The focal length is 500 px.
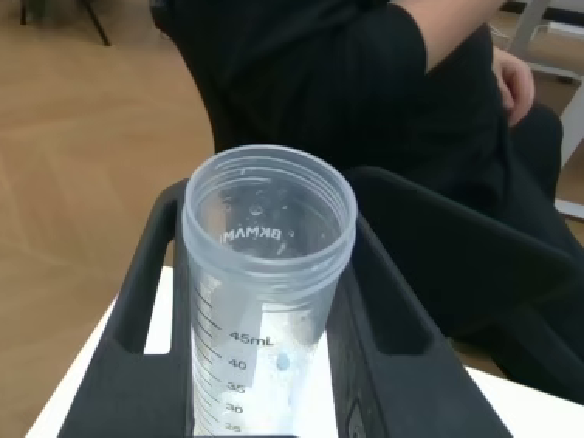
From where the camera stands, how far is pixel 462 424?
0.08 meters

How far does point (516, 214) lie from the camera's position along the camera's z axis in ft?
2.08

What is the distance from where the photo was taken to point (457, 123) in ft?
2.09

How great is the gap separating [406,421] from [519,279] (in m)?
0.51

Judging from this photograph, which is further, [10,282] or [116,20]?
[116,20]

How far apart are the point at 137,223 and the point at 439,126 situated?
93.4 cm

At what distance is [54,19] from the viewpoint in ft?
6.74

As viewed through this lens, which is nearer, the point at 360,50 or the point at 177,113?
the point at 360,50

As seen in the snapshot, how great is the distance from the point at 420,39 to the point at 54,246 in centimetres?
106.8

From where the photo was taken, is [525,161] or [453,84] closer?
[453,84]

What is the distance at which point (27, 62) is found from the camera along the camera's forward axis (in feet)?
5.88

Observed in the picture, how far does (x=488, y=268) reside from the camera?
0.54 metres

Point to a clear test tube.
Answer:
(265,301)

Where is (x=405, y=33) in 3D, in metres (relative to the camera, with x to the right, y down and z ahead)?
(0.100, -0.170, 0.477)

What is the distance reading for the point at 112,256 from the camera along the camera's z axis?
123.9 centimetres

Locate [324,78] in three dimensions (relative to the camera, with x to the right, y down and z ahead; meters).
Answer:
(0.028, -0.132, 0.480)

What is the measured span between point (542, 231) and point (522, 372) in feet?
0.61

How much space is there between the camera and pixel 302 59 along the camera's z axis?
0.47 m
